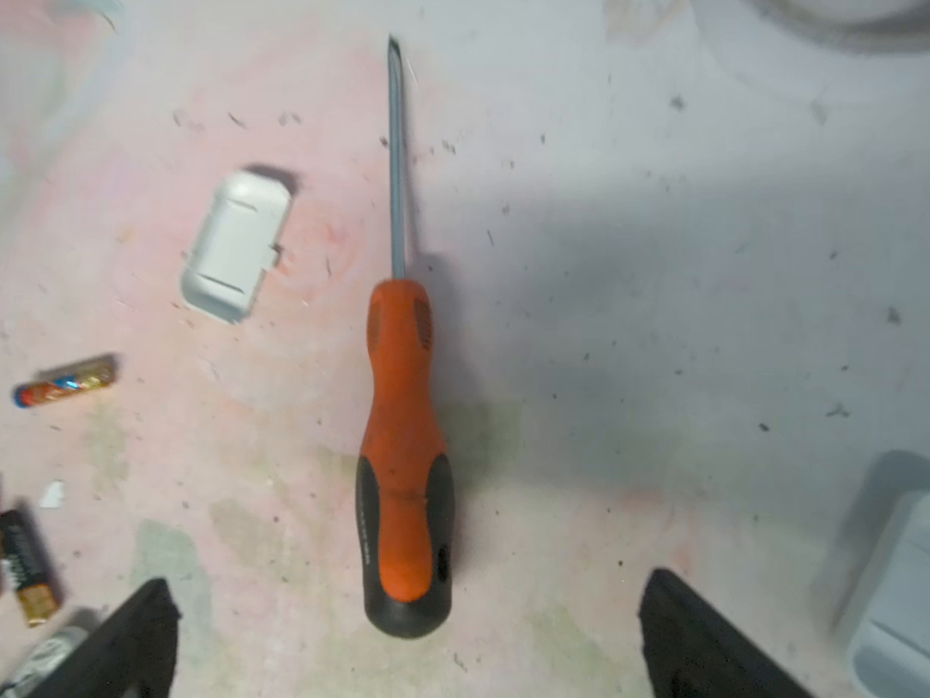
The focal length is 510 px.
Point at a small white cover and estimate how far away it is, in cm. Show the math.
Location: (237, 245)
Edge pixels: (209, 314), (267, 175)
Size in pixels = sqrt((267 - 209)^2 + (314 - 175)^2) = 151 px
Actual size ≈ 5.8 cm
Distance = focal length * actual size / size in pixels = 510 * 5.8 / 151 = 19.6 cm
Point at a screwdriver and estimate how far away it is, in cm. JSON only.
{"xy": [401, 433], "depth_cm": 14.8}
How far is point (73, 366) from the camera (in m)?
0.220
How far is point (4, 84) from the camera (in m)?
0.263
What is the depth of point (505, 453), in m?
0.173
